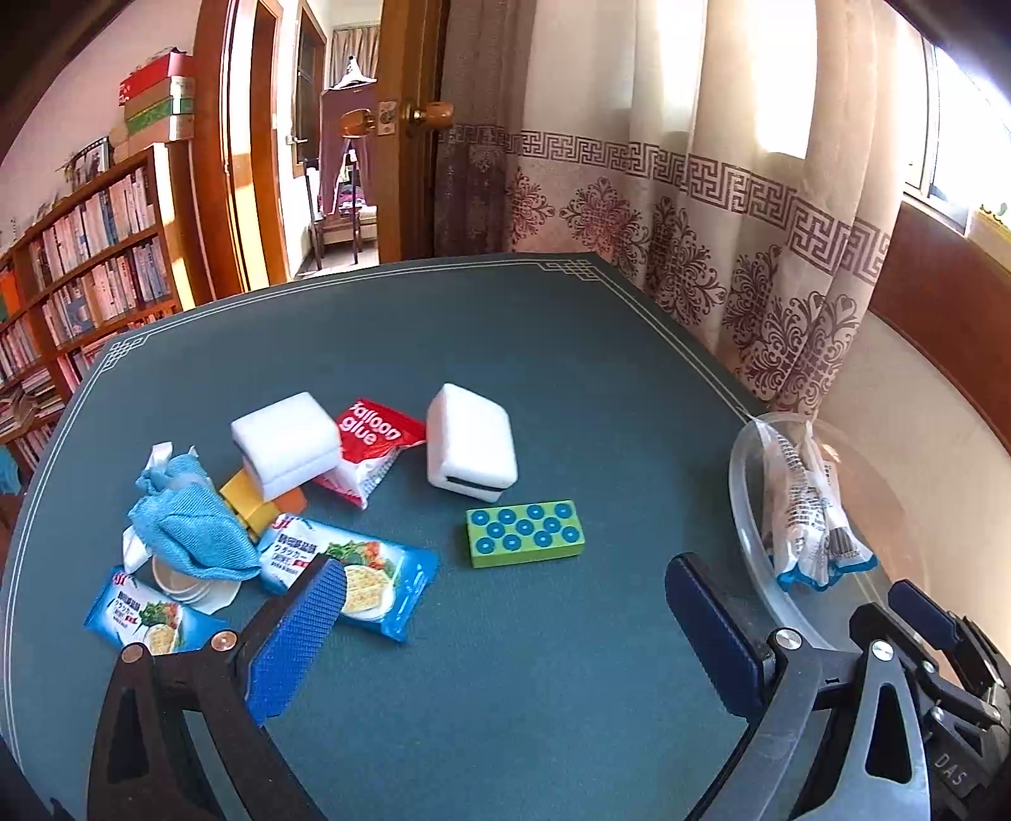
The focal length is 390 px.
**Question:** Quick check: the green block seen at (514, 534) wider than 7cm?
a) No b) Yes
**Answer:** a

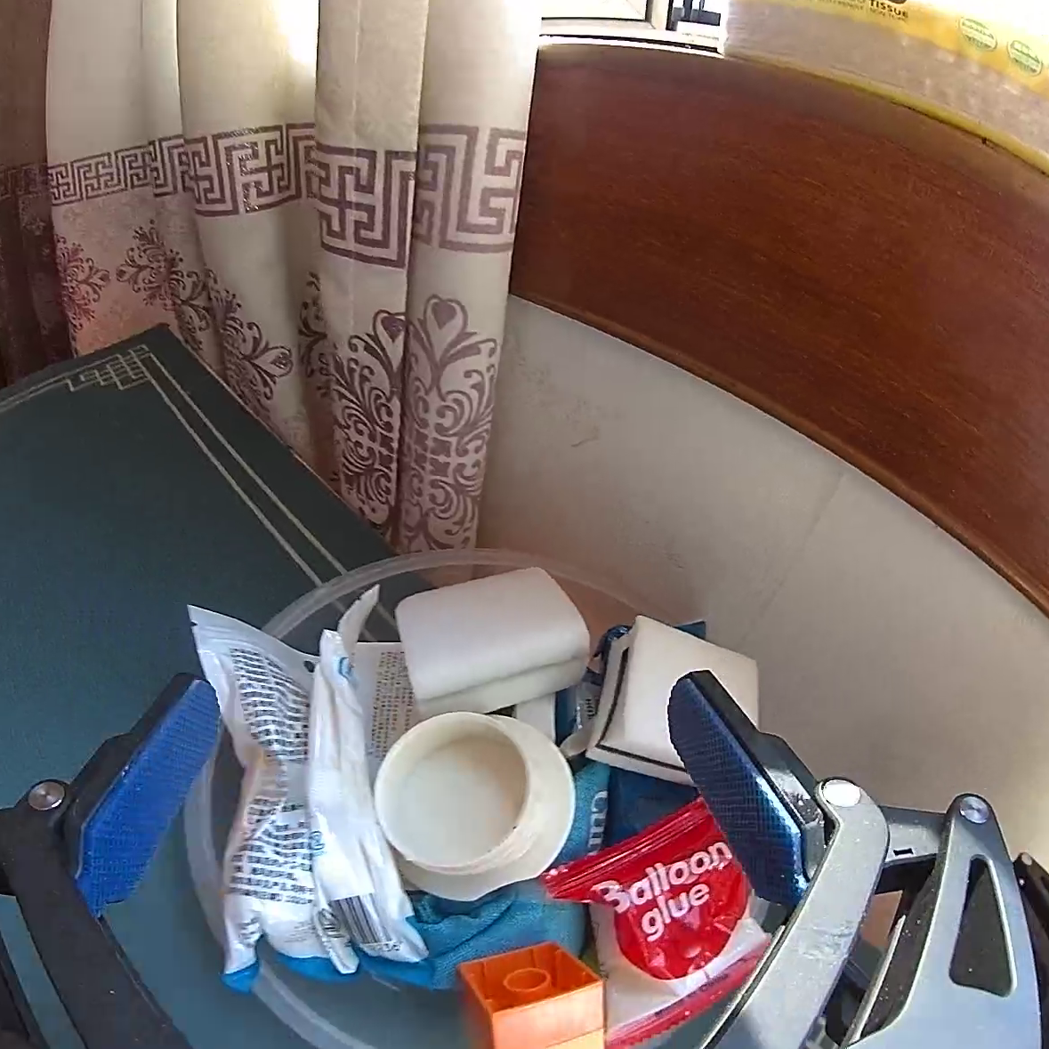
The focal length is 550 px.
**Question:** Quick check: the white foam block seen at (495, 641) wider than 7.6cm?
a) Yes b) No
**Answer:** b

